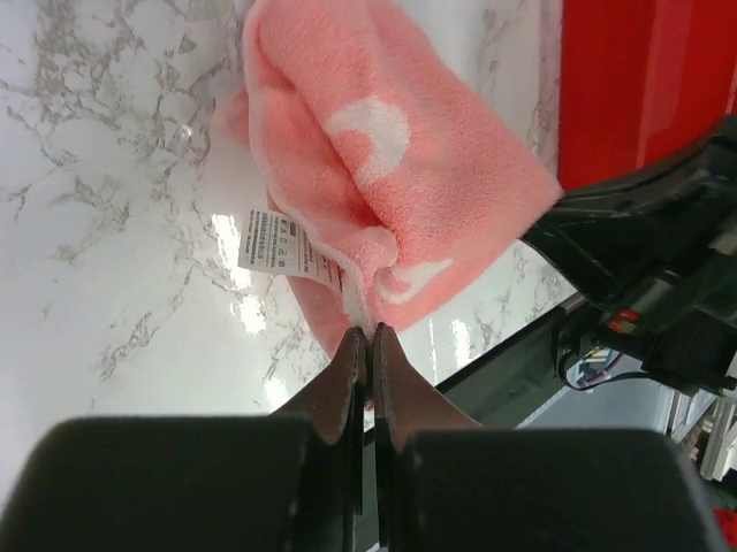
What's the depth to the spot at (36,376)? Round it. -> 0.21 meters
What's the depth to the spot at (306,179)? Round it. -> 0.19 meters
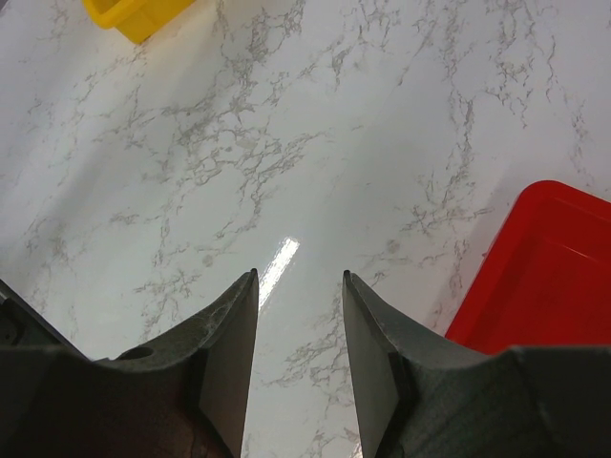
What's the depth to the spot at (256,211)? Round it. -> 0.40 meters
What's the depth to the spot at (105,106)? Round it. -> 0.47 meters
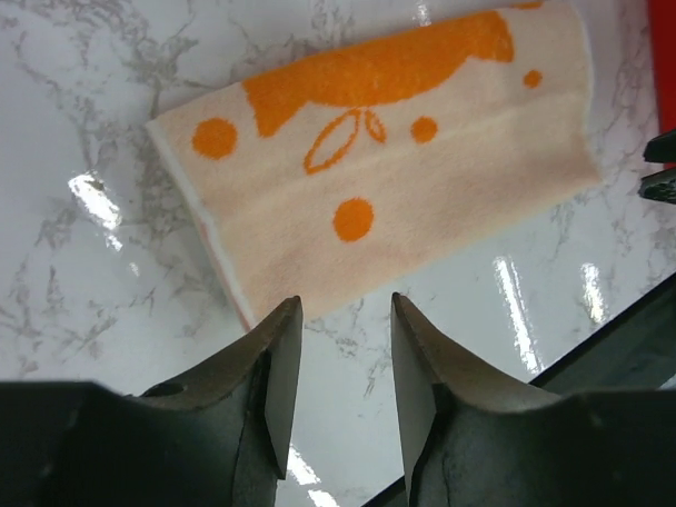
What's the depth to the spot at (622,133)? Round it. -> 0.33 meters
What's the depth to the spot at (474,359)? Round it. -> 0.09 meters
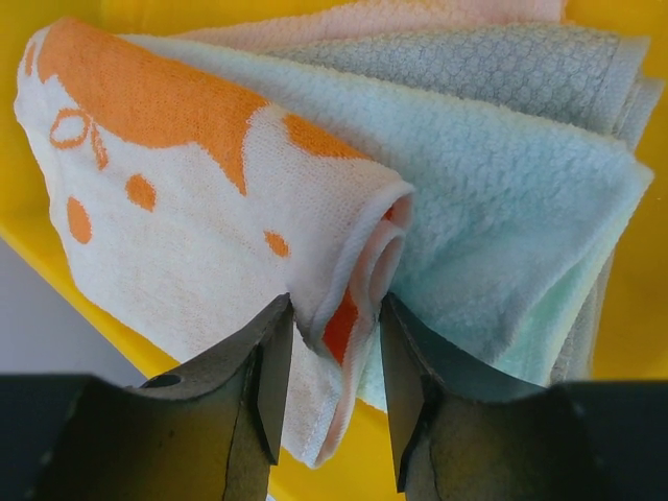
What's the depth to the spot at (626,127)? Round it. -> 0.10 meters
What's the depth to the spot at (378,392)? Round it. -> 0.15 meters
